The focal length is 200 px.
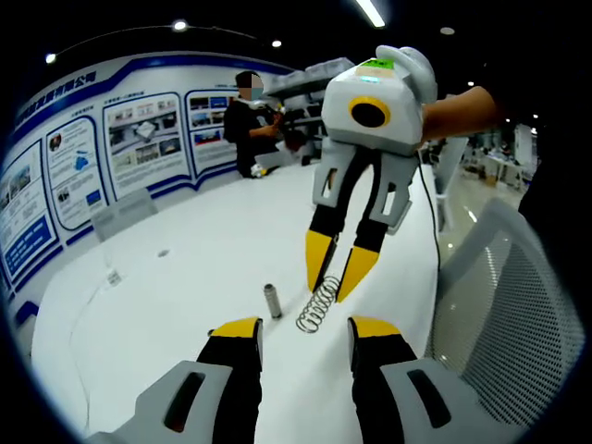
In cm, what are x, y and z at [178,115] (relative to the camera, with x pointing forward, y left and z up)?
(162.2, 139.6, 125.8)

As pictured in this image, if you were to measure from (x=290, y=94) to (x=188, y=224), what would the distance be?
2.94 meters

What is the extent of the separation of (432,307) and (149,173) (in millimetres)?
2331

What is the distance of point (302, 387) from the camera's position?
0.15m

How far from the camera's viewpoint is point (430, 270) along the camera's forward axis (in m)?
0.28

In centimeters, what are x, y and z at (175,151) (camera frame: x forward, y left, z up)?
(173.8, 140.9, 84.1)

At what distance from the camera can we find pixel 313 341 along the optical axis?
208mm

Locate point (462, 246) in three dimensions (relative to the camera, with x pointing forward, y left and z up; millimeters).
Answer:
(242, -264, -33)

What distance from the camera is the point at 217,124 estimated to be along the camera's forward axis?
6.820 feet

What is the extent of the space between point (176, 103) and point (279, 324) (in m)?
2.45

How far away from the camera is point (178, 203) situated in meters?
1.92

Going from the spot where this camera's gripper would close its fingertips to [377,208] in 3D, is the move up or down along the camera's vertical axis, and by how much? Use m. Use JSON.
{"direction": "up", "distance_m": 0.072}

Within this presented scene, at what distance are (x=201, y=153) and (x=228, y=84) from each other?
3.486 feet

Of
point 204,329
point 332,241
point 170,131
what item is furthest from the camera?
point 170,131

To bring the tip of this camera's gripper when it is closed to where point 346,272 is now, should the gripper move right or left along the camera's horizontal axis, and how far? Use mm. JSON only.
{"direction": "right", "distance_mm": 29}

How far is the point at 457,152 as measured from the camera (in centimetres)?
77.4

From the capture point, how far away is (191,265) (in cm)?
38.5

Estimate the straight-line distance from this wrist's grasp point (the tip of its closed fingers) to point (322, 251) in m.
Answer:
0.05

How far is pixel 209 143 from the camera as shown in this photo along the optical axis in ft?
6.80

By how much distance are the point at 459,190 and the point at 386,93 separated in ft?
13.21

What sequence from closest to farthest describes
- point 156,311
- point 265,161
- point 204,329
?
1. point 204,329
2. point 156,311
3. point 265,161

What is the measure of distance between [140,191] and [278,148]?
1193 mm

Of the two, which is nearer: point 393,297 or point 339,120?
point 339,120

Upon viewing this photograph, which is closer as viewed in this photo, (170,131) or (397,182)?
(397,182)

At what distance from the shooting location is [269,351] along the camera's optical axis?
0.20 m

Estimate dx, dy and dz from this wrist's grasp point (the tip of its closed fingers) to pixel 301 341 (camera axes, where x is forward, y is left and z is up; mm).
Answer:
(94, 4, -82)
